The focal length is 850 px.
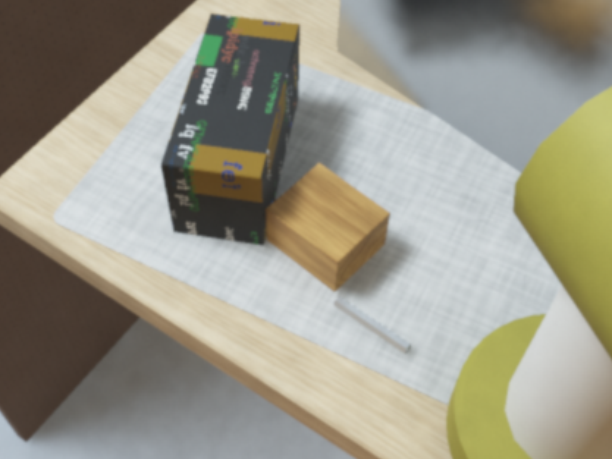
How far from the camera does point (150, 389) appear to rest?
138.7 cm

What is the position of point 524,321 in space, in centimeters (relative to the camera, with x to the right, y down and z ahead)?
(12.6, 5.4, 49.3)

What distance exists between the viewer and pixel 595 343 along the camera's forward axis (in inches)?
13.73

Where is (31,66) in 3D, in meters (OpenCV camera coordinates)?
(-0.302, -0.179, 0.928)

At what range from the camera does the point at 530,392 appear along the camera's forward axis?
1.376 ft

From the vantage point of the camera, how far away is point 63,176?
59.3cm

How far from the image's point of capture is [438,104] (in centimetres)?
62.1

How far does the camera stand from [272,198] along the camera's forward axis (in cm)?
56.7

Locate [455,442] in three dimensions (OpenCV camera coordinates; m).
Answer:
(0.082, 0.117, 0.464)

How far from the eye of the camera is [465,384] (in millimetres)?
469

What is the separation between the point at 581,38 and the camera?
496 millimetres

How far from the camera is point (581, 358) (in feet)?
1.187
